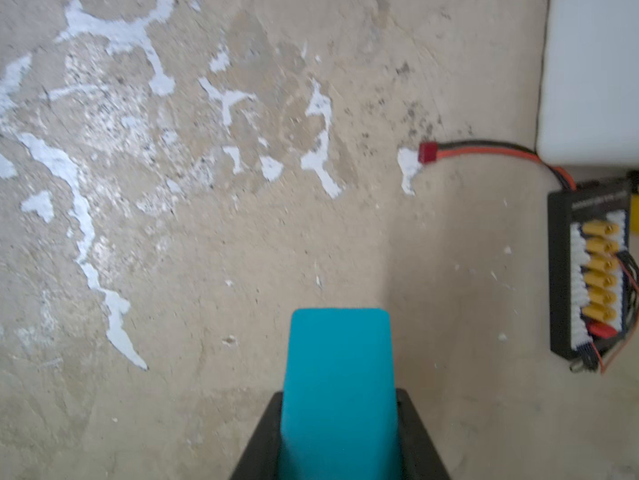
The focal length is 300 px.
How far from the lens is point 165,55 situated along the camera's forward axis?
0.176m

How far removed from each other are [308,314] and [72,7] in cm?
19.9

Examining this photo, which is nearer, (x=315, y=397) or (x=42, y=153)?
(x=315, y=397)

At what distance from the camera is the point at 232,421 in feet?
0.718

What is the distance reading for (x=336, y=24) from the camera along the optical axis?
0.190 metres

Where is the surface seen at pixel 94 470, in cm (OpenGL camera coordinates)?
(-14.6, -14.1, -20.5)

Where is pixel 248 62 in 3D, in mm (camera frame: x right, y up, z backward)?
(-42, 100, -184)

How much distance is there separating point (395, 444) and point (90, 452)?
225 mm

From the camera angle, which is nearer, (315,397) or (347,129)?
(315,397)

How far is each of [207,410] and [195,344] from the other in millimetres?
46

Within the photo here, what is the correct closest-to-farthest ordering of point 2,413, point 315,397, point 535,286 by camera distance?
point 315,397 < point 2,413 < point 535,286

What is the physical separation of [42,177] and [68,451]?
0.161 metres

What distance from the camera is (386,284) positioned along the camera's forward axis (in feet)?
0.739

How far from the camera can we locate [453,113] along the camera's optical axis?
0.215 meters

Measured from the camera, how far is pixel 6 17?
6.32 inches

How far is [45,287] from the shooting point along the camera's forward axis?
18.3 centimetres

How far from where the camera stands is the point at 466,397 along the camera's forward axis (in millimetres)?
258

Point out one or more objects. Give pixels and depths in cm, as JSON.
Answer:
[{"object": "black-and-orange electronic board", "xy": [589, 274], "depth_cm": 24.8}, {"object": "teal wood block", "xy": [339, 386], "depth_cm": 7.9}]
